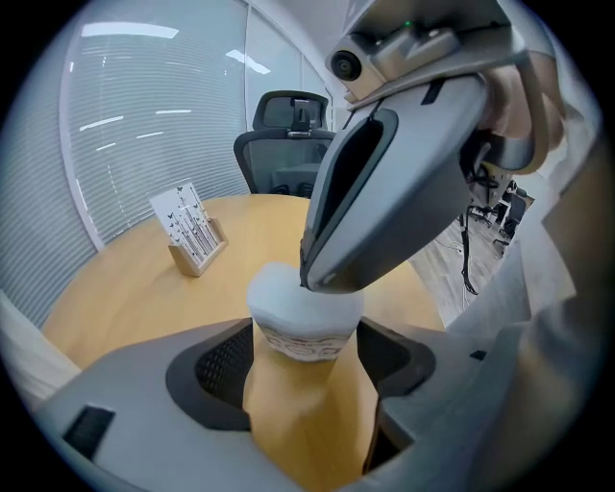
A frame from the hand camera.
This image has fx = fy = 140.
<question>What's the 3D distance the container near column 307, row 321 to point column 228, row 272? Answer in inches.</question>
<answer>7.3</answer>
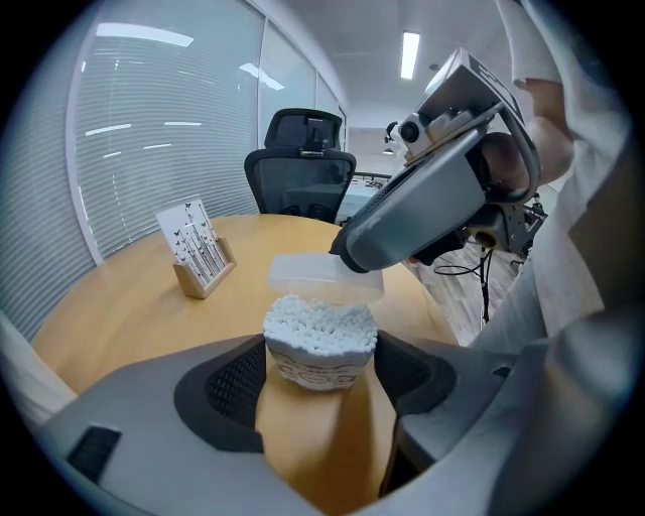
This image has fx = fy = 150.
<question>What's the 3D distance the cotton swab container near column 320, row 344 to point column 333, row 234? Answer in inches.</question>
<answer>14.4</answer>
